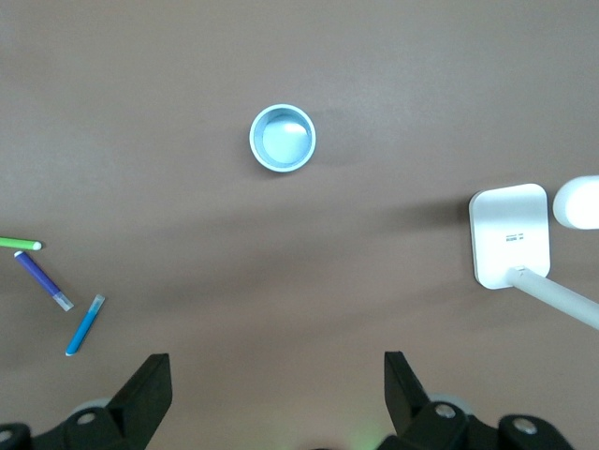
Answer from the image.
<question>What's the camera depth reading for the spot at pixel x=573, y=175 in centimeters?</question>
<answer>57.9cm.</answer>
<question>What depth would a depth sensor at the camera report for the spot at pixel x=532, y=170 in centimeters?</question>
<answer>58.0cm.</answer>
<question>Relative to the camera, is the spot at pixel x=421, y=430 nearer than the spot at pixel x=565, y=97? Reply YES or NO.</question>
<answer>YES.</answer>
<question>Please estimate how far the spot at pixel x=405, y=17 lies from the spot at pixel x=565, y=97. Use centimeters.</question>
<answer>27.8cm.</answer>
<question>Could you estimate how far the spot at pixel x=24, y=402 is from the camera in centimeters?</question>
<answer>69.4cm.</answer>
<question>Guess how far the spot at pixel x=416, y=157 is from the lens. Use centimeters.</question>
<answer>58.3cm.</answer>
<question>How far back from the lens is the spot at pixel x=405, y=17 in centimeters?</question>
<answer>54.2cm.</answer>
